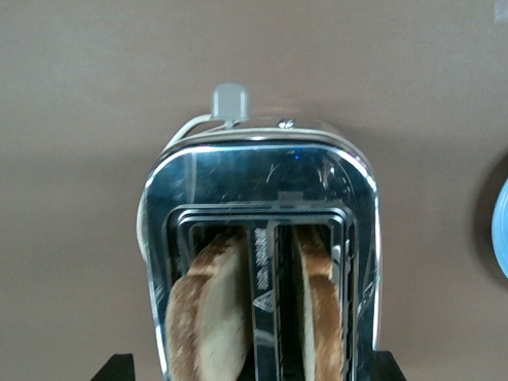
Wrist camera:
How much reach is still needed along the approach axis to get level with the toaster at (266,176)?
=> 8.0 centimeters.
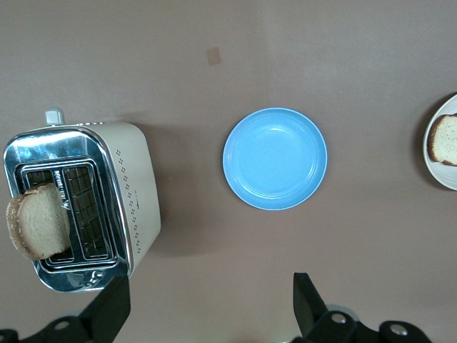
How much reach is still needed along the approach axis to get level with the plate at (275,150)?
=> 38.4 centimeters.
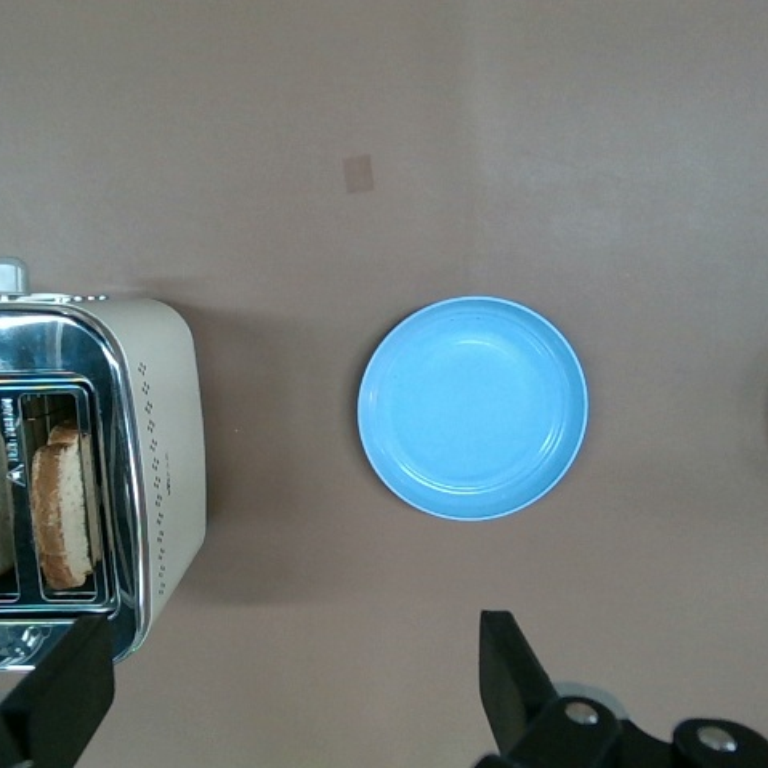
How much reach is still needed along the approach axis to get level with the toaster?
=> 22.0 centimeters.
